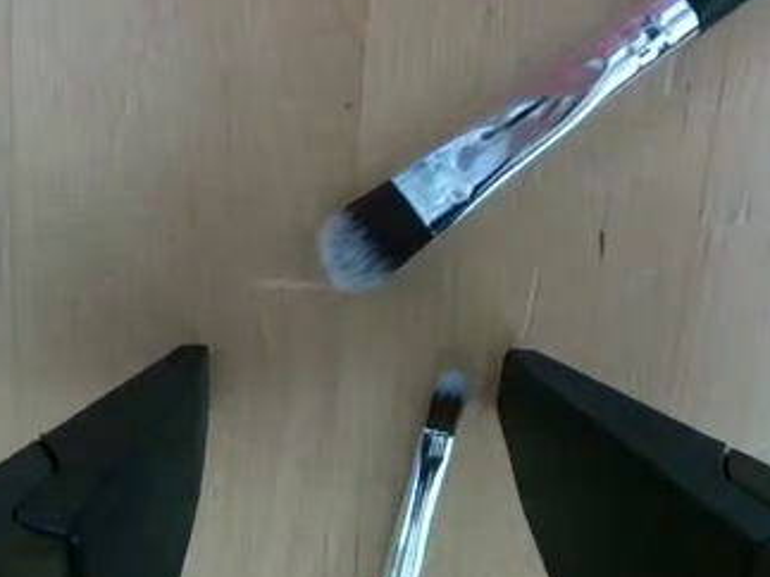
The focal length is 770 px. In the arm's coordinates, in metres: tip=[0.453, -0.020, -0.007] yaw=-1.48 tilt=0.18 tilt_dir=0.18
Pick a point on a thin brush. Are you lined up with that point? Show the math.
Thin brush: pixel (415, 511)
Spot straight below the gripper: (355, 380)
Offset right in the image ≈ 0.008 m
Offset up in the image ≈ -0.017 m
Image right, in the arm's axes = (cos(yaw), sin(yaw)) = (cos(-1.48), sin(-1.48)) = (0.091, -0.996)
Image up, in the arm's axes = (-sin(yaw), cos(yaw)) = (0.996, 0.091)
Move = offset right * image right + offset up * image up = 0.008 * (0.091, -0.996) + (-0.017) * (0.996, 0.091) = (-0.016, -0.010) m
Target = tip + move = (0.453, -0.020) + (-0.016, -0.010) = (0.437, -0.030) m
Length of the move = sqrt((-0.016)^2 + (-0.010)^2) = 0.019 m
Lined up (within 0.02 m)? 0.019 < 0.02, so yes
